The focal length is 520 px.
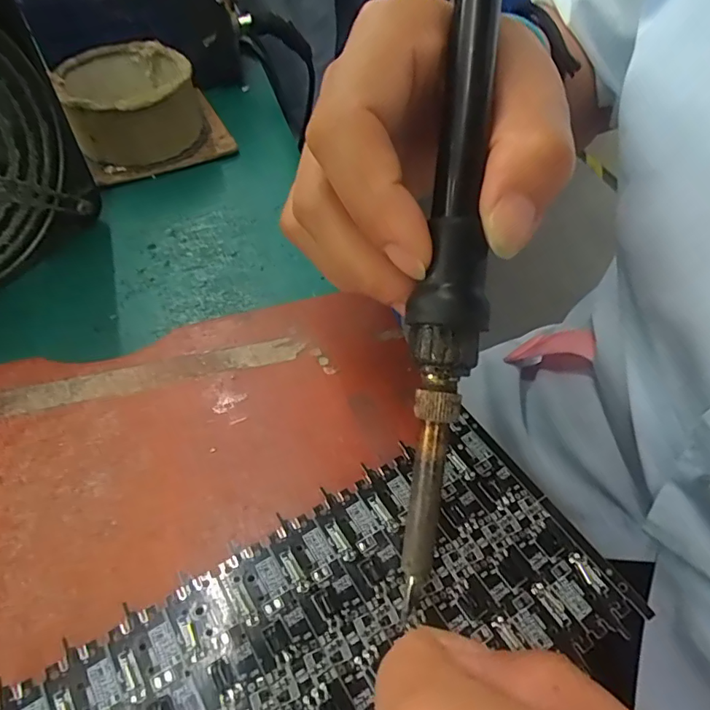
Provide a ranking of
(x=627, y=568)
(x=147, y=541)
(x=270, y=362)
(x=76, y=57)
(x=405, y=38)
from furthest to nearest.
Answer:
1. (x=76, y=57)
2. (x=627, y=568)
3. (x=270, y=362)
4. (x=147, y=541)
5. (x=405, y=38)

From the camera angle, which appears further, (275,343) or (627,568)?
(627,568)

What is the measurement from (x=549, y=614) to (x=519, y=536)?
0.073ft

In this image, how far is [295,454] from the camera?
0.589ft

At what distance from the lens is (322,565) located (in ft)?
0.501

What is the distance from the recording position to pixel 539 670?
11.0 cm

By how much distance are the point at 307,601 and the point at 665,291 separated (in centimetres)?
16.9

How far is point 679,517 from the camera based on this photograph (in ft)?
0.721

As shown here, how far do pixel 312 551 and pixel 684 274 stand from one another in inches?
6.36

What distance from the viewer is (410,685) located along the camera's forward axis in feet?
0.296

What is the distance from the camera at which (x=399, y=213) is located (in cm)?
13.2

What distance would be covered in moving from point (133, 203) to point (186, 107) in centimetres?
7.5

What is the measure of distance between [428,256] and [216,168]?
0.266 meters

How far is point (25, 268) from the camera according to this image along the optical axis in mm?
283

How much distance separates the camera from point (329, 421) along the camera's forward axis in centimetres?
18.7

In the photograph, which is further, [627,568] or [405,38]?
[627,568]

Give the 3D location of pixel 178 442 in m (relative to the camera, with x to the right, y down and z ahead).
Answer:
(-0.062, 0.031, 0.182)

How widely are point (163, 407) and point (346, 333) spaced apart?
7.6cm

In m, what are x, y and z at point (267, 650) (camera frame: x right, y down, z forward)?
(-0.023, 0.079, 0.138)

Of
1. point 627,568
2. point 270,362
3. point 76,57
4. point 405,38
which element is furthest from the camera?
point 76,57

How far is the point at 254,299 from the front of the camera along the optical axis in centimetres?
27.8

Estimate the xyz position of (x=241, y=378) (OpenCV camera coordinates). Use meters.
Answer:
(-0.044, 0.009, 0.199)

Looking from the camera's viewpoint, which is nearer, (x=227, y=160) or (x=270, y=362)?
(x=270, y=362)
